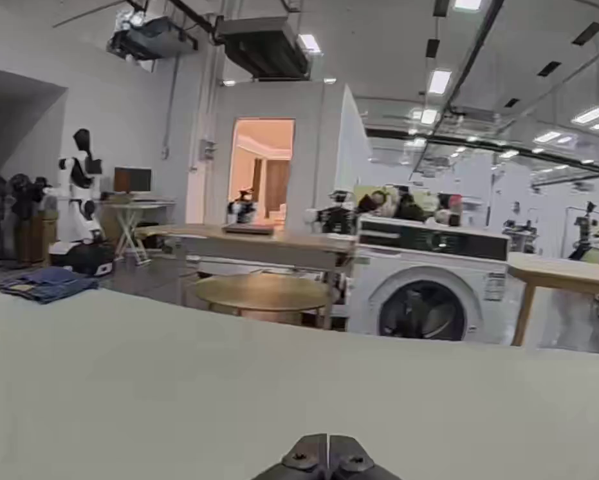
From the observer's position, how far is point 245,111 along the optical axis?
6.550 meters

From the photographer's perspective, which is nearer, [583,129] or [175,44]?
[175,44]

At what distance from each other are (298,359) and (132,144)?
5.918 meters

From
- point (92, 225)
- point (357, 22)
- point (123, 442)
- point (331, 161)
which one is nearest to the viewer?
point (123, 442)

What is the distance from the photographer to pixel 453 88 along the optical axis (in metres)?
6.731

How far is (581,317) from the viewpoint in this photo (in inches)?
140.24

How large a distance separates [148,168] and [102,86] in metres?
1.693

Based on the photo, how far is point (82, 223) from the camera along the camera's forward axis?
343.9 centimetres

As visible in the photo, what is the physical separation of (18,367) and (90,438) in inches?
10.84

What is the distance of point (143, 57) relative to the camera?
18.619 ft

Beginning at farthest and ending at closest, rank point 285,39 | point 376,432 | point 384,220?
point 285,39
point 384,220
point 376,432

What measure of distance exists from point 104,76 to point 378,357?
586.1cm

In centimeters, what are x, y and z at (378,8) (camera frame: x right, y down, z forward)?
(154.6, -489.6, 662.4)

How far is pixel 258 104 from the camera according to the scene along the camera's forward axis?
255.49 inches

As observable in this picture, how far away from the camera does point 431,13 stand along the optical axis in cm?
650.8

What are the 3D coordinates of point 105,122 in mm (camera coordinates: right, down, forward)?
(-2980, -1839, 4992)

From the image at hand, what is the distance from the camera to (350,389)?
611 mm

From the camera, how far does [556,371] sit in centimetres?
67.8

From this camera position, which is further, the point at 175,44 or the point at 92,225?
the point at 175,44

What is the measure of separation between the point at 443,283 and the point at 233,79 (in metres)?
6.737

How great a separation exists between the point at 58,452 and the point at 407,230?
3.996 ft

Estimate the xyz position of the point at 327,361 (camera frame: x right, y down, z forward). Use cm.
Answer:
(5.6, 25.4, 73.4)

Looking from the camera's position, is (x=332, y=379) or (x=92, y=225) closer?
(x=332, y=379)
